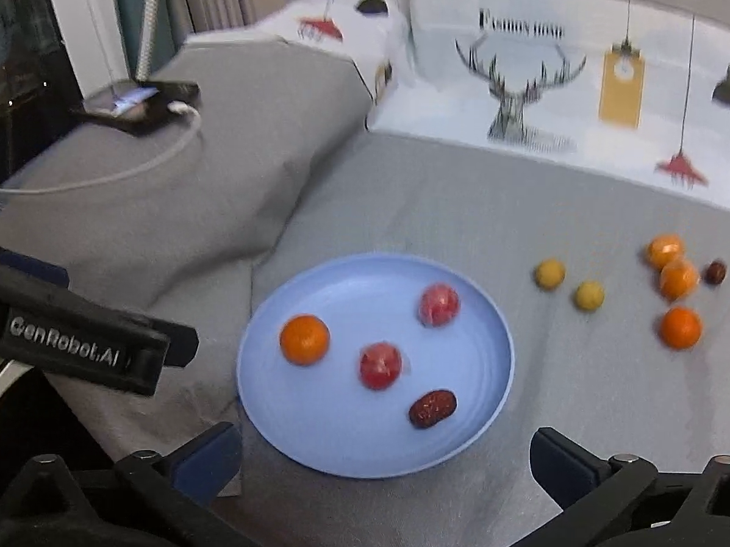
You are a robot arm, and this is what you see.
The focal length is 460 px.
In a pixel editor, which arrow, left or right, would you hold to drag a marker placed on the phone over to the dark red date?
Answer: right
Sweeping sideways from the photo's centre, which direction gets you to the edge without ever passing the phone, left or right?
Answer: right
With image rows numbered from the top starting at zero, is the row number of the phone larger than that of the dark red date?
Answer: no
